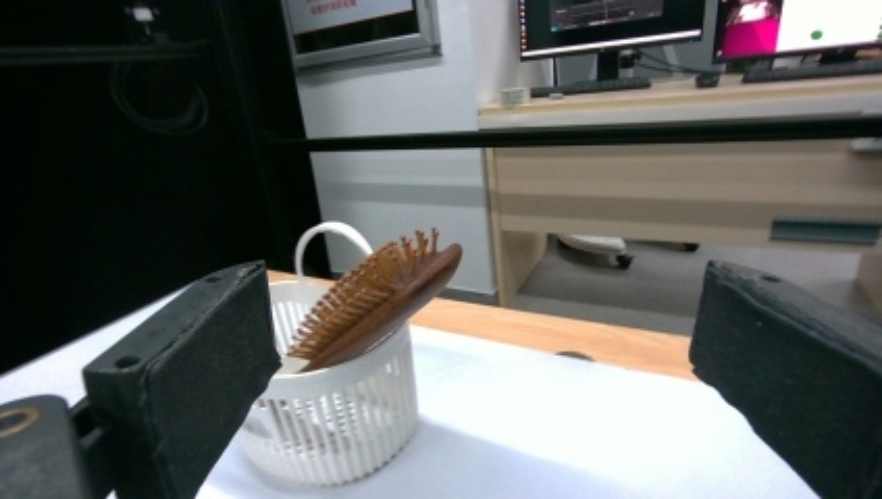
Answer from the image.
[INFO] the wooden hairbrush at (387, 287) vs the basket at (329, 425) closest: The wooden hairbrush
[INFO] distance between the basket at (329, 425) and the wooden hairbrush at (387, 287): 11 centimeters
